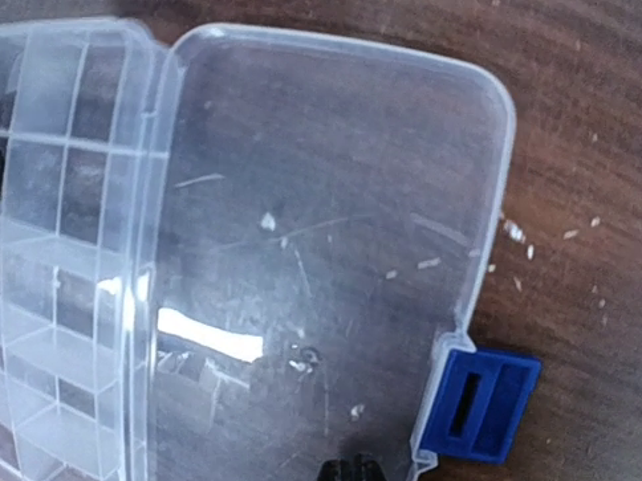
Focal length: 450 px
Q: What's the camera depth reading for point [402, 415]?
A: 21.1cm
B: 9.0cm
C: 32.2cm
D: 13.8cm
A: B: 9.0cm
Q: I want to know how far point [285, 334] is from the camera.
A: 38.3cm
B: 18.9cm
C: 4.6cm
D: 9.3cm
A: D: 9.3cm
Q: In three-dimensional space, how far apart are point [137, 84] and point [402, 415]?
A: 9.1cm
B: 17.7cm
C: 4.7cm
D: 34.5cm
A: A: 9.1cm
